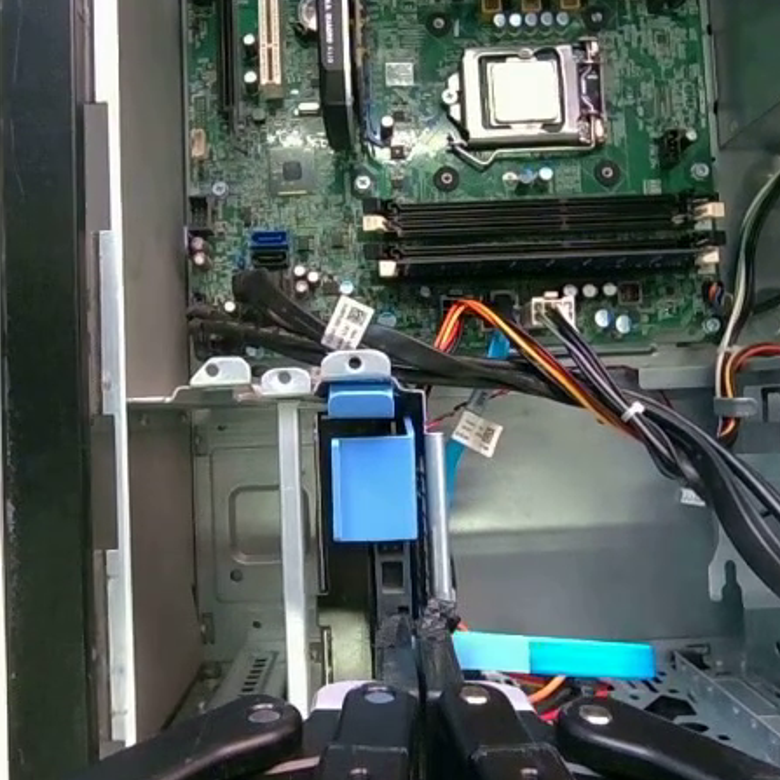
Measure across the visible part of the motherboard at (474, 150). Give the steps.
Physical size ≈ 24.5 cm
Endpoints: (187, 150), (712, 150)
Apparent size = 712 − 187 = 525 px
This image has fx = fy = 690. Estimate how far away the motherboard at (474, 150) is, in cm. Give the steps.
Depth = focal length × physical size / apparent size = 690 × 24.5 / 525 = 32.2 cm
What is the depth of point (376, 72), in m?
0.323
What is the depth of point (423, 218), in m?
0.309
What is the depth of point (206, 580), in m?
0.320
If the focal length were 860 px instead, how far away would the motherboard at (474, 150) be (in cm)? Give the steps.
Depth = focal length × physical size / apparent size = 860 × 24.5 / 525 = 40.1 cm
